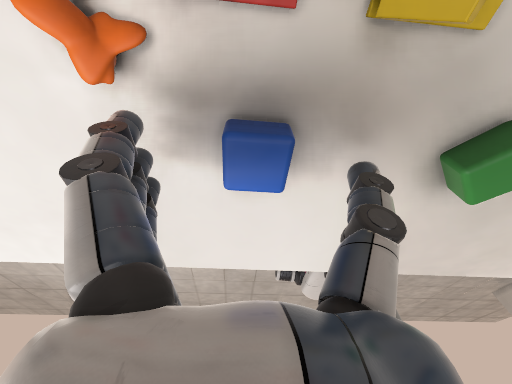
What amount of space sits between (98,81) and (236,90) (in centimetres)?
8.1

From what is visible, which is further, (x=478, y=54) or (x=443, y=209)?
(x=443, y=209)

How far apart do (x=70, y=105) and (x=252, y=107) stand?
0.131m

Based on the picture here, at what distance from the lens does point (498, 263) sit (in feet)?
0.962

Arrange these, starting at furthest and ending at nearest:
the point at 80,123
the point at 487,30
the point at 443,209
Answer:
the point at 443,209 → the point at 80,123 → the point at 487,30

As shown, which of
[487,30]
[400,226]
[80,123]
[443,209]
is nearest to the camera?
[400,226]

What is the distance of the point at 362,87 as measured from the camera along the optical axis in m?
0.135

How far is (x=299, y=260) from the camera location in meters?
0.282

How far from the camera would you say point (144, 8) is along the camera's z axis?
108 mm

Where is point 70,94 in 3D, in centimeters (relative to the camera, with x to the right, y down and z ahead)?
(-12.9, -6.8, 13.6)

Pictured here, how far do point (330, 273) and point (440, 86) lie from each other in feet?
0.510

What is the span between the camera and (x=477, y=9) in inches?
3.31

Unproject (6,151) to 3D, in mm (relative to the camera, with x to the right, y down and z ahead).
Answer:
(-209, -34, 164)

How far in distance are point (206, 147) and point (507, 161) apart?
0.223 m

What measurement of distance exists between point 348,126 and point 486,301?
12.460ft

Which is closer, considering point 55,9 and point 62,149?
point 55,9

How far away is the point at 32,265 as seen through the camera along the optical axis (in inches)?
68.56

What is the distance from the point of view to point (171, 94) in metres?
0.137

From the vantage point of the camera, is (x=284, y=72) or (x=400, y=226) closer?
(x=400, y=226)

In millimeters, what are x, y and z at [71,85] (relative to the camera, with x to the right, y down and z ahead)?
(-125, -72, 132)

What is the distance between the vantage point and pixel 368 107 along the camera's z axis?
0.144 m

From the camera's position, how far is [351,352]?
1.19 inches

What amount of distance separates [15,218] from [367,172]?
1.159 feet
